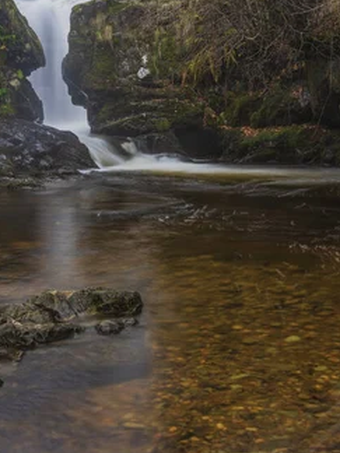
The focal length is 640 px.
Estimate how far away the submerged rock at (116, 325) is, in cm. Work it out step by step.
Edges: (95, 326), (138, 323)
True size ≈ 27.4 cm
Size in pixels = √((138 - 95)² + (326 - 323)²) = 43 px
Depth = focal length · true size / size in pixels = 640 · 27.4 / 43 = 407.8 cm
